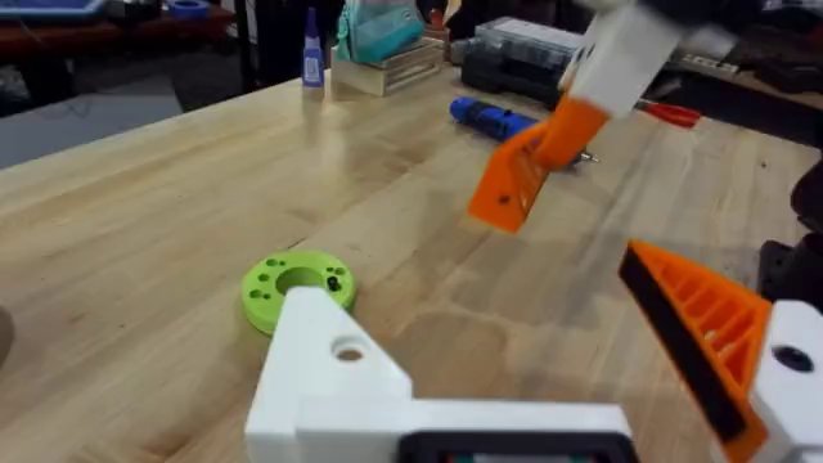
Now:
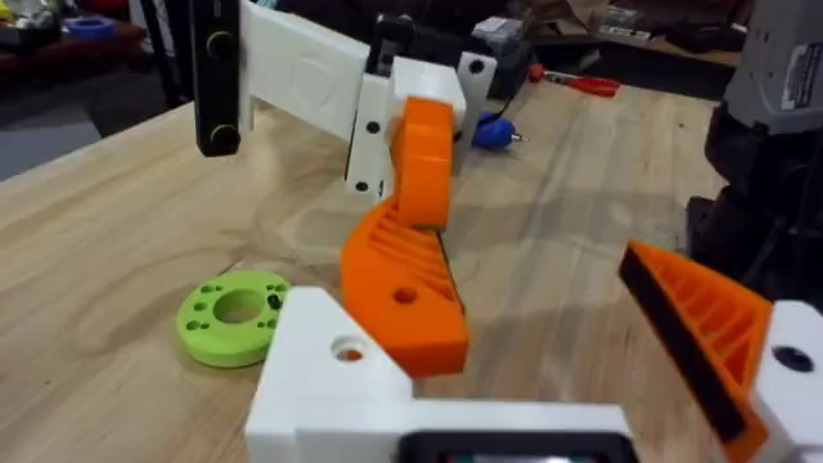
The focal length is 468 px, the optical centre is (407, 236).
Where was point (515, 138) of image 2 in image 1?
[584, 157]
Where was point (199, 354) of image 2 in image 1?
[257, 321]
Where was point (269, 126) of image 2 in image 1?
[343, 117]
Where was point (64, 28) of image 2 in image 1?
[164, 6]
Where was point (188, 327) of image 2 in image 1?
[251, 295]
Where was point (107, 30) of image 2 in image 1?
[201, 11]
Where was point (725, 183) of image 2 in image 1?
[807, 230]
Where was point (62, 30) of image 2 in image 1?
[162, 7]
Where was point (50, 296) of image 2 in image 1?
[132, 248]
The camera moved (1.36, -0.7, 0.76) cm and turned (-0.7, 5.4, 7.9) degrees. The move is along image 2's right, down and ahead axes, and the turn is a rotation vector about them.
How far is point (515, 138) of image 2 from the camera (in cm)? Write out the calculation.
In image 1: (584, 157)
Lens distortion: small
Corrected for the turn = (584, 157) rotated by (0.7, -5.4, -7.9) degrees = (523, 134)
Parallax in x = 523 - 515 = 8 px, too small to triangulate
Depth by eye: about 66.3 cm
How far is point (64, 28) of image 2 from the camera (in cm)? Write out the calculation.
In image 1: (164, 6)
Lens distortion: small
Corrected for the turn = (164, 6) rotated by (0.7, -5.4, -7.9) degrees = (71, 26)
Parallax in x = 71 - 64 = 7 px, too small to triangulate
Depth by eye: about 131.3 cm
